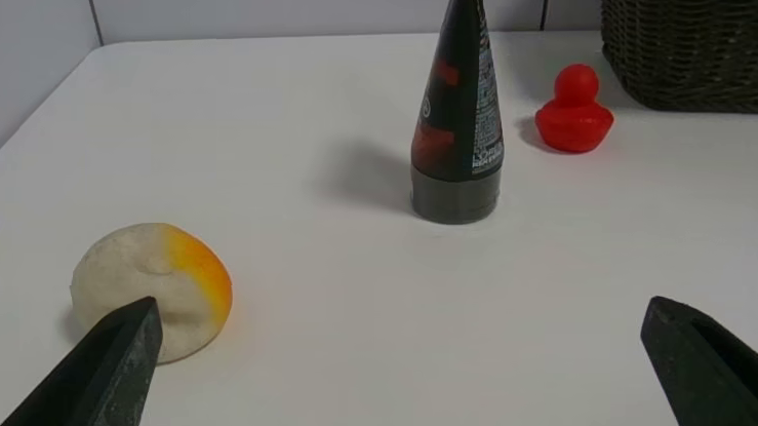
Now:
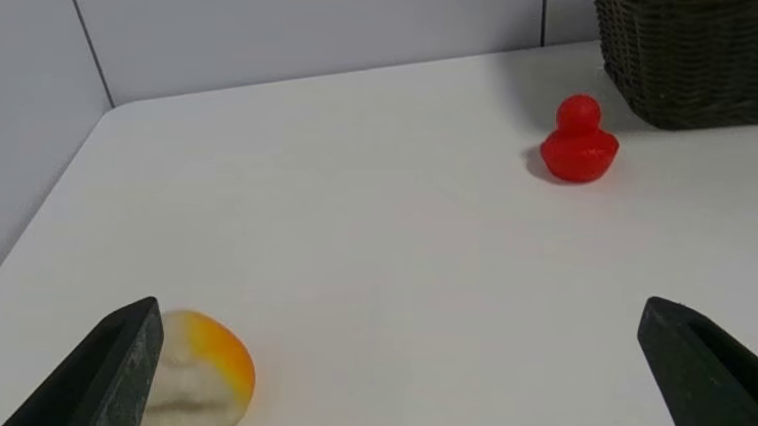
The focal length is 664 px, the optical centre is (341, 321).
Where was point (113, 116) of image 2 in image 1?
[101, 54]
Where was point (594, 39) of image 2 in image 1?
[593, 22]
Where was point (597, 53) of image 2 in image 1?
[596, 36]
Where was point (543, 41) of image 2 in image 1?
[542, 25]
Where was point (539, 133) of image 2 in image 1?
[534, 104]
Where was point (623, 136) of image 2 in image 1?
[617, 111]
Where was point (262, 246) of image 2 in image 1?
[247, 184]
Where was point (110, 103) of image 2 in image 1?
[99, 41]
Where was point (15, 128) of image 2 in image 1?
out of view
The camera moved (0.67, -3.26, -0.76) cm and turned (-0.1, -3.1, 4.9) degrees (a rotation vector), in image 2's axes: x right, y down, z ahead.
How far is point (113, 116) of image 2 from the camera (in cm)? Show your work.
Same point in image 1: (101, 54)
Lens distortion: small
Without the rotation = (101, 54) rotated by (0.1, 3.1, -4.9) degrees = (119, 77)
Parallax in y = 77 - 116 = -39 px
Pixels from centre = 77 - 321 = -244 px
Depth = (focal length · move down - pixels from centre · move ahead) / parallax = (664 · (-3.26) - (-244) · (-0.76)) / (-39) = (-2164.64 - 185.44) / (-39) = -2350.08 / (-39) = 60.3 cm
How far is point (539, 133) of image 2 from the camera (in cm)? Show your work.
Same point in image 1: (534, 104)
Lens distortion: small
Without the rotation = (534, 104) rotated by (0.1, 3.1, -4.9) degrees = (554, 82)
Parallax in y = 82 - 133 = -51 px
Pixels from centre = 82 - 321 = -239 px
Depth = (focal length · move down - pixels from centre · move ahead) / parallax = (664 · (-3.26) - (-239) · (-0.76)) / (-51) = (-2164.64 - 181.64) / (-51) = -2346.28 / (-51) = 46.0 cm
